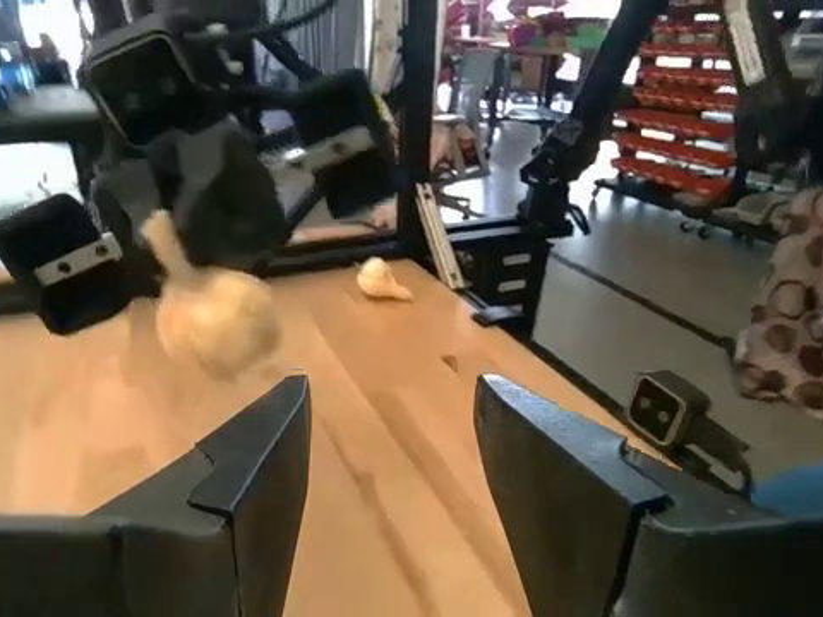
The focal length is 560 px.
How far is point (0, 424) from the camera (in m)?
0.463
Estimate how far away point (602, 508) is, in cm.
6.4
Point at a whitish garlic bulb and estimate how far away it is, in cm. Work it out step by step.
Position in the image: (376, 280)
Edges: (363, 263), (392, 299)
Span in the image = sqrt((392 - 363)**2 + (299 - 263)**2) = 46 px
Actual span ~ 5.5 cm
Depth = focal length * actual span / span in the image = 560 * 5.5 / 46 = 67.0 cm
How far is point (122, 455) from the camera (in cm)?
42.8
